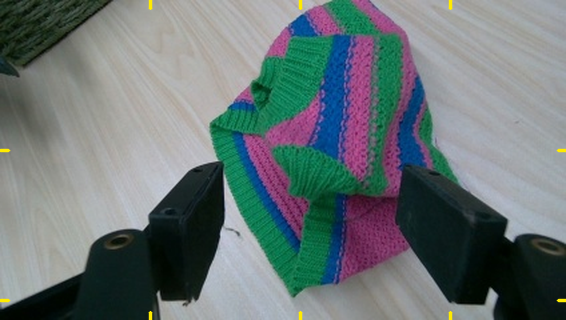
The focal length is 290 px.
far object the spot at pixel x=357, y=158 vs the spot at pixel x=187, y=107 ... The spot at pixel x=187, y=107
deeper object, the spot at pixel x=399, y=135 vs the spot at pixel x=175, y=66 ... The spot at pixel x=175, y=66
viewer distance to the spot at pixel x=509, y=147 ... 17.6 cm
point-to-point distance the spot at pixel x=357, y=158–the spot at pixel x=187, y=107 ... 15.7 cm
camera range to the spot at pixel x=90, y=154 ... 25.6 cm
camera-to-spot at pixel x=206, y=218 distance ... 8.0 cm
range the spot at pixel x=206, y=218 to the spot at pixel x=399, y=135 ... 12.8 cm
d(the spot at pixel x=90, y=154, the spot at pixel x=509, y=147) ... 31.9 cm
